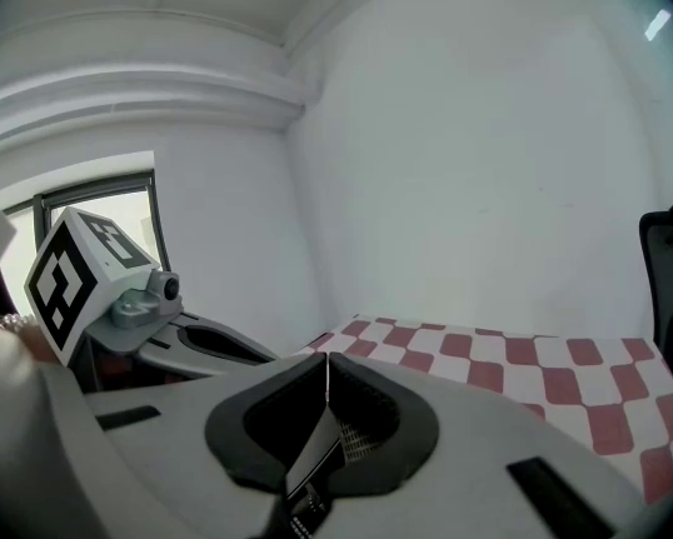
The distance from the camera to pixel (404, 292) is 1138 mm.
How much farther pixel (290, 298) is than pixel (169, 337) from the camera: 1457 mm.
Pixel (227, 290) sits 1184 mm from the camera.
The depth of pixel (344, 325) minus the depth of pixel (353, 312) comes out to -937 mm.
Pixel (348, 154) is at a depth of 1100 mm.
